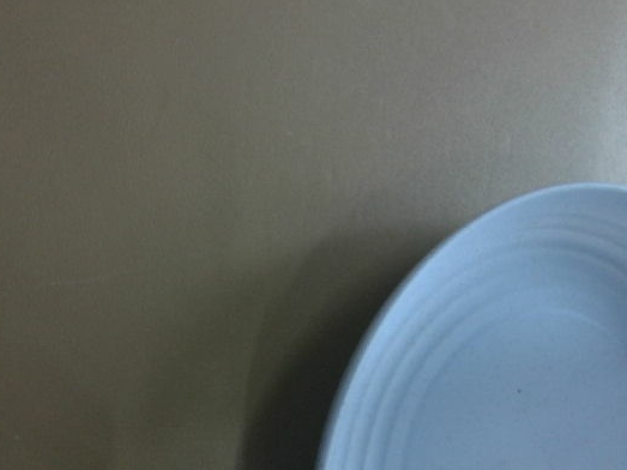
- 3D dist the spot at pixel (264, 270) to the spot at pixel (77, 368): 0.064 meters.
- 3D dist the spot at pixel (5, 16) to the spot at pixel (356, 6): 0.114 meters.
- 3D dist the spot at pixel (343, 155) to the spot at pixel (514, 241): 0.068 meters.
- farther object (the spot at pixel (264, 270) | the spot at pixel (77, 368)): The spot at pixel (264, 270).
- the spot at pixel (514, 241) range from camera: 0.200 meters.
